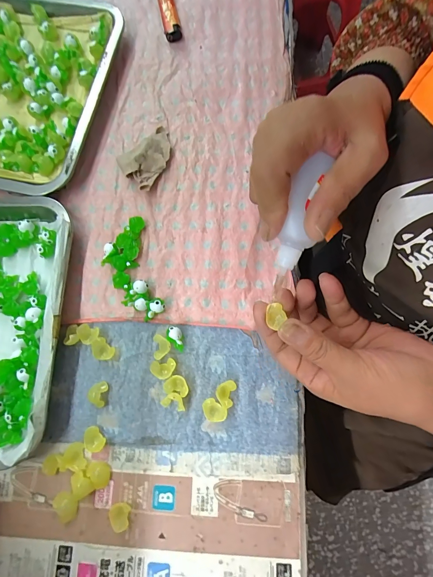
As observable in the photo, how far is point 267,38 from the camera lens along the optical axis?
1.178 ft

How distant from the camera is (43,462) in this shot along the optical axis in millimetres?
280

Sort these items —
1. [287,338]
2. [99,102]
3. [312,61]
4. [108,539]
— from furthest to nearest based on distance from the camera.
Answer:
[312,61] → [99,102] → [108,539] → [287,338]

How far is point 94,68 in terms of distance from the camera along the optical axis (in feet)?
1.128

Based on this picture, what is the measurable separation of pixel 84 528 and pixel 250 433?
0.561 feet

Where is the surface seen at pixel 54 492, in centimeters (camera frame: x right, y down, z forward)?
(-15.0, 18.9, 27.6)

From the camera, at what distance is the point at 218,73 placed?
0.355 meters

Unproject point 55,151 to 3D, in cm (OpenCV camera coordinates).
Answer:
(-17.7, -15.1, 32.8)

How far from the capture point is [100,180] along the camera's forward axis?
33.9 centimetres

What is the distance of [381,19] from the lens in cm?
25.7

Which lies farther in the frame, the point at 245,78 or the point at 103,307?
the point at 245,78

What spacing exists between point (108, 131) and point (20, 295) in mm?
212

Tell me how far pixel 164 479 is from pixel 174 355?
110 mm

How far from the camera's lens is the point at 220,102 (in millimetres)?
351

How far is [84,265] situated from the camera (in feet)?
1.042

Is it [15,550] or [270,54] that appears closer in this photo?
[15,550]

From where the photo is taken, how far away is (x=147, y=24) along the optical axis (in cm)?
37.6

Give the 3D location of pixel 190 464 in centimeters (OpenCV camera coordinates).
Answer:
(-2.3, 16.1, 27.2)

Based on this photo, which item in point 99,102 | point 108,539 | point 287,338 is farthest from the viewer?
point 99,102

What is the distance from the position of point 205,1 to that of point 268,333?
418 mm

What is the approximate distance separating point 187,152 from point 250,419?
0.961 feet

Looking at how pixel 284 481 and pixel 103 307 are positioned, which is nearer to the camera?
pixel 284 481

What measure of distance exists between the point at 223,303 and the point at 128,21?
1.208ft
